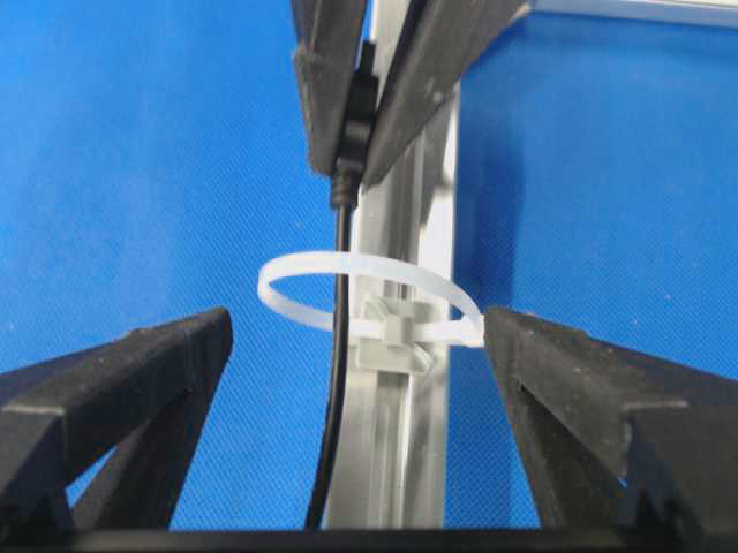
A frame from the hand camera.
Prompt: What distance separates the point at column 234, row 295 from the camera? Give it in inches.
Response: 9.3 inches

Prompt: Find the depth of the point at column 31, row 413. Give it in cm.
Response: 9.5 centimeters

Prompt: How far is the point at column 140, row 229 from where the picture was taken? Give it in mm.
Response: 245 millimeters

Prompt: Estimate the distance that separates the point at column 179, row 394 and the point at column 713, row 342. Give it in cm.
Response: 17.5 centimeters

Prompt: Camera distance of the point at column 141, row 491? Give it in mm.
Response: 122 millimeters

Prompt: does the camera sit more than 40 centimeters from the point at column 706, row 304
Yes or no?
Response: no

